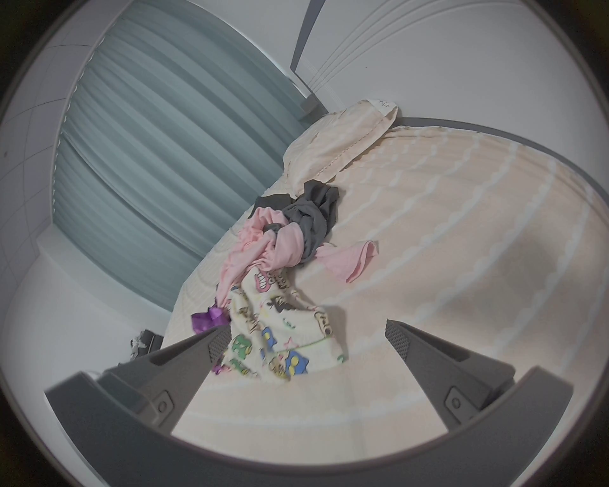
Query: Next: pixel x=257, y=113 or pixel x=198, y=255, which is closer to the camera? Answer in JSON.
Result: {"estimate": "pixel x=257, y=113"}
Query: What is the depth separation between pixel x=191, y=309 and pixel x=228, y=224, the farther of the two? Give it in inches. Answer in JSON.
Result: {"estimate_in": 27.6}
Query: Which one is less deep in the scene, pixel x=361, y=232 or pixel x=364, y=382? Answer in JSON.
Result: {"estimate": "pixel x=364, y=382"}
